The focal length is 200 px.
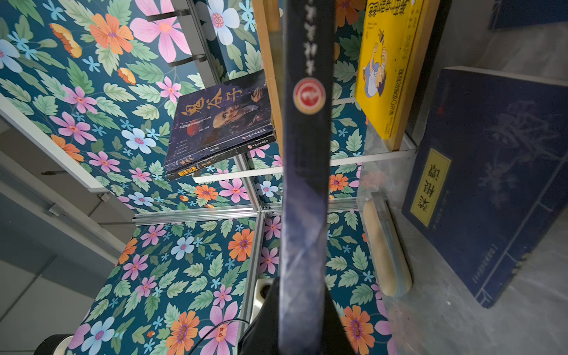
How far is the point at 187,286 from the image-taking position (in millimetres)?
690

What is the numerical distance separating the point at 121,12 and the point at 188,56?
0.135 meters

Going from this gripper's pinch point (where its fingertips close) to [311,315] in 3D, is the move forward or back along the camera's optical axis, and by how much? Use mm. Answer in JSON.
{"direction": "back", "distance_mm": 37}

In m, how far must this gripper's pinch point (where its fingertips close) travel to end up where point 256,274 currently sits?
0.636

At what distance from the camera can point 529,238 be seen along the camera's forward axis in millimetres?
145

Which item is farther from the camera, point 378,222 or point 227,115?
point 378,222

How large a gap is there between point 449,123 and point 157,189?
907 millimetres

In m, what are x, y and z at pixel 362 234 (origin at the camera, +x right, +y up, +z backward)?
(0.242, -0.218, -0.737)

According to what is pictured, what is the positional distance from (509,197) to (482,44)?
0.422 ft

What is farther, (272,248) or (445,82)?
(272,248)

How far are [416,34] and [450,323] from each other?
328 millimetres

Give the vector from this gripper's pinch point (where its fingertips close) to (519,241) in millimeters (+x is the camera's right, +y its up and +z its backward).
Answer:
(171, 0, -58)

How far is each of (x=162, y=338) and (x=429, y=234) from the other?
0.775m

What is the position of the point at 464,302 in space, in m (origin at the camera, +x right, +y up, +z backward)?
(0.190, -0.140, -0.227)

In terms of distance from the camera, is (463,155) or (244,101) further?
(244,101)

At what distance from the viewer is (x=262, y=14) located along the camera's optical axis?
0.660 feet

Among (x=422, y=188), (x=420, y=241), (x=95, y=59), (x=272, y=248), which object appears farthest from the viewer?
(x=272, y=248)

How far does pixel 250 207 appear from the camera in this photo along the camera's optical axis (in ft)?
2.734

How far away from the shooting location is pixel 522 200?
147 millimetres

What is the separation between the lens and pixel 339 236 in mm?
741

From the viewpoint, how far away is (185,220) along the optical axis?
34.07 inches

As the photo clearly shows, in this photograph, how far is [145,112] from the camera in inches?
21.99

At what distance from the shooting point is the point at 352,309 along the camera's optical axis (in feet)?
1.925

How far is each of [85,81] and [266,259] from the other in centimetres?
69.1

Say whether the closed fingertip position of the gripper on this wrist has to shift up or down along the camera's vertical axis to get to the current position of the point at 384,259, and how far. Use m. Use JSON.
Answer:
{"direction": "down", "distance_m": 0.100}

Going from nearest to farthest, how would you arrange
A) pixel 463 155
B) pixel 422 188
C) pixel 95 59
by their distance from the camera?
pixel 463 155 → pixel 422 188 → pixel 95 59

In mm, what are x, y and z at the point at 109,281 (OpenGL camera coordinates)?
(-700, -384, -744)
